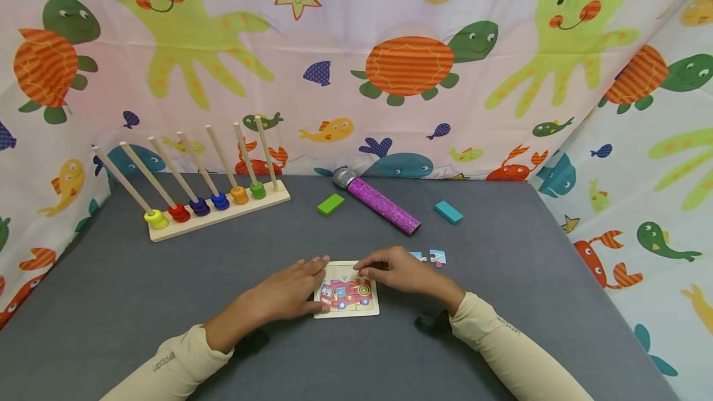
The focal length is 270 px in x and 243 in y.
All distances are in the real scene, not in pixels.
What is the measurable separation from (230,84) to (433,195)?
0.51 metres

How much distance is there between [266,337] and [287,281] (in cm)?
10.1

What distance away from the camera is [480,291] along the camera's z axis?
1.625 ft

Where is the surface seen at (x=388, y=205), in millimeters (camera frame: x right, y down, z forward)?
(72, 13, 573)

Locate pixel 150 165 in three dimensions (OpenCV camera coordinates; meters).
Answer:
(-0.484, -0.094, 0.640)

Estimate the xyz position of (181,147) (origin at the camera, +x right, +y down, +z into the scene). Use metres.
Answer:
(-0.394, -0.133, 0.615)

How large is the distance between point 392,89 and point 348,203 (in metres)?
0.28

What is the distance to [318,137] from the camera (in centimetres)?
58.8

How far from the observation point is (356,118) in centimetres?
55.6

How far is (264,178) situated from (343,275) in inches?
14.07

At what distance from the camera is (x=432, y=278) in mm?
394

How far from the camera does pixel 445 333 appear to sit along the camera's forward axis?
42.1 cm

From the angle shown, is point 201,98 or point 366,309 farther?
point 201,98

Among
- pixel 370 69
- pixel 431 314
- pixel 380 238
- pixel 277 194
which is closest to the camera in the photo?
pixel 431 314

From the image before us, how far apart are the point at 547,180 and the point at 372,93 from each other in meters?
0.57

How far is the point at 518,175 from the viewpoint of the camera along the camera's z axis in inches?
27.89

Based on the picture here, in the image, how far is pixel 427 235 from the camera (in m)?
0.57

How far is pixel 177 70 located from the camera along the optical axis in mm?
504

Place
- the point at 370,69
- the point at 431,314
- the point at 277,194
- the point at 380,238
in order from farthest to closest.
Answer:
the point at 277,194
the point at 380,238
the point at 370,69
the point at 431,314

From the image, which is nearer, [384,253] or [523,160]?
[384,253]

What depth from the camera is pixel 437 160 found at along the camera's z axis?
2.066ft

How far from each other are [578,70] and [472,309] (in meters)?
0.51
